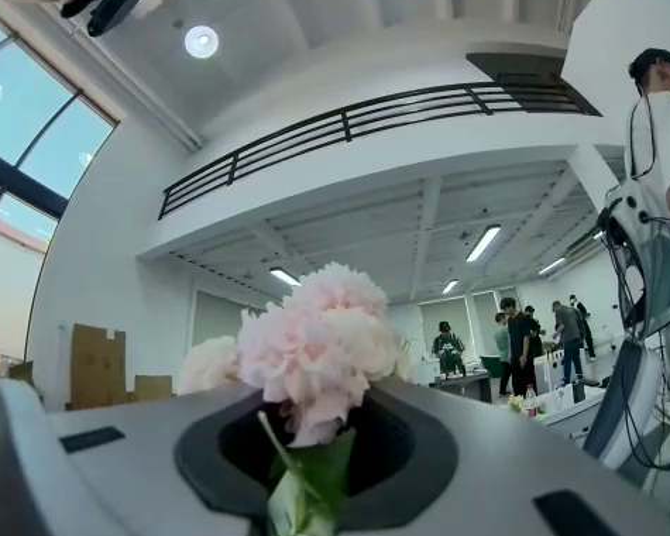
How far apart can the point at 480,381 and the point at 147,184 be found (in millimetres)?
6310

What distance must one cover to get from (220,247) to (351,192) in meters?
2.30

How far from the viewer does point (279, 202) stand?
185.0 centimetres

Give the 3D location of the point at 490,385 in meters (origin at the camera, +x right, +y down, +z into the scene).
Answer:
(2.375, 1.781, 2.622)

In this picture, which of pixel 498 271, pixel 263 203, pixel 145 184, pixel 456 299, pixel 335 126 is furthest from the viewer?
pixel 456 299

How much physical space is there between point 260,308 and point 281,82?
4982 millimetres

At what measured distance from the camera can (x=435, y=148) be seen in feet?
5.03

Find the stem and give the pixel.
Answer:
(296, 514)

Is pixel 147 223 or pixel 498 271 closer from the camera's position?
pixel 147 223

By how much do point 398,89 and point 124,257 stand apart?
4.50m

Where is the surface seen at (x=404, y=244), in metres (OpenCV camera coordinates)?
(1.134, -0.381, 3.412)

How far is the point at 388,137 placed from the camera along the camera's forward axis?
5.555 ft

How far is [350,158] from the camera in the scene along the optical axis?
68.11 inches

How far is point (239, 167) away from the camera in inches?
97.53

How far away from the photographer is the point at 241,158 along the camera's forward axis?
2.53 m

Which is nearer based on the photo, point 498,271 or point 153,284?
point 153,284

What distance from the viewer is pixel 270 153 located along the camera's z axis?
2461mm

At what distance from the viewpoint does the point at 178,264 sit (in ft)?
10.53
